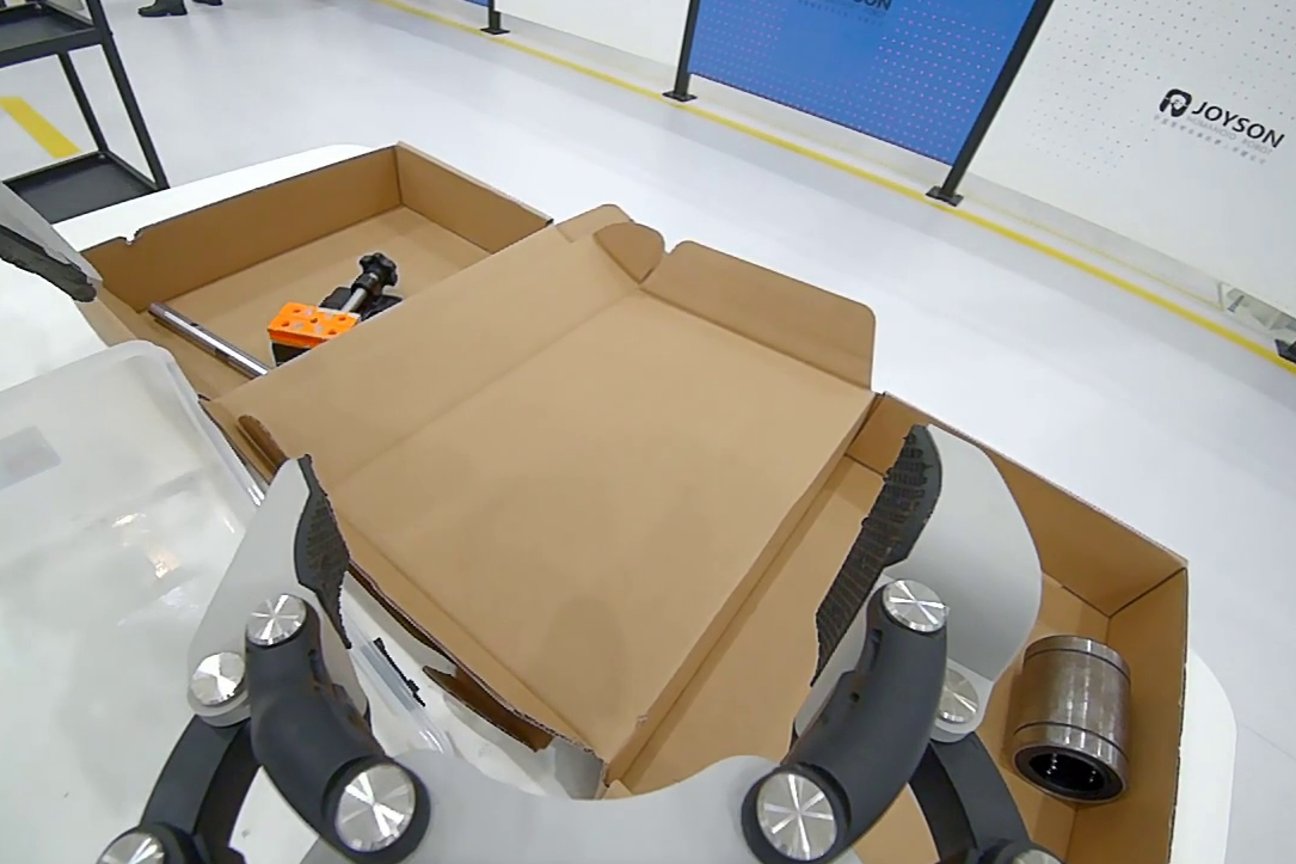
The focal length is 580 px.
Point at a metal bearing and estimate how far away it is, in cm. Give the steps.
Position in the image: (1073, 720)
Edge pixels: (1067, 800), (1069, 636)
Size in pixels = sqrt((1069 - 1067)**2 + (800 - 636)**2) = 164 px
Physical size ~ 8.3 cm
Distance from the camera = focal length * physical size / size in pixels = 580 * 8.3 / 164 = 29.4 cm
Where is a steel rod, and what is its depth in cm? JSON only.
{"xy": [203, 337], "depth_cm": 44.5}
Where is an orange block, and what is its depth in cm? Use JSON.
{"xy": [312, 324], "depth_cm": 40.7}
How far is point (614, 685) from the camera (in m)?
0.251
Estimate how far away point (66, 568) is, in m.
0.325
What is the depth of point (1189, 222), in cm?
194.4
